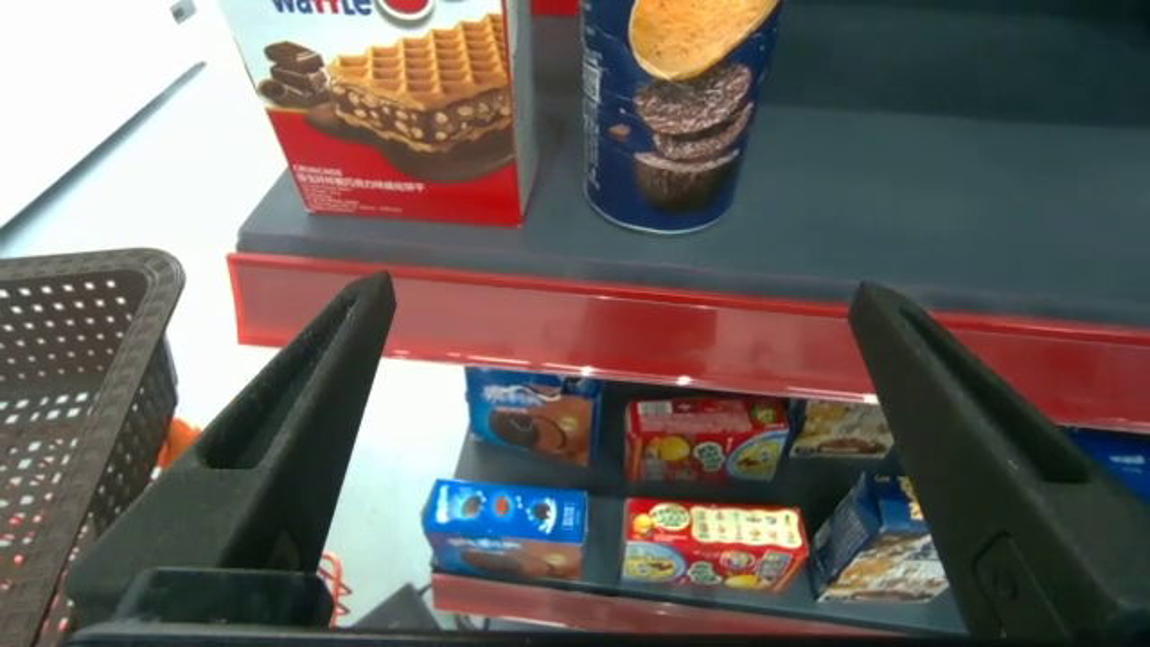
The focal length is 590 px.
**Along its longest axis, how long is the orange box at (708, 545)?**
~0.143 m

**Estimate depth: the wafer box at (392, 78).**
~0.196 m

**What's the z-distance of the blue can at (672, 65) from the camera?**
~0.190 m

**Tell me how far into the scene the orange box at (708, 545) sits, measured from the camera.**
~0.462 m

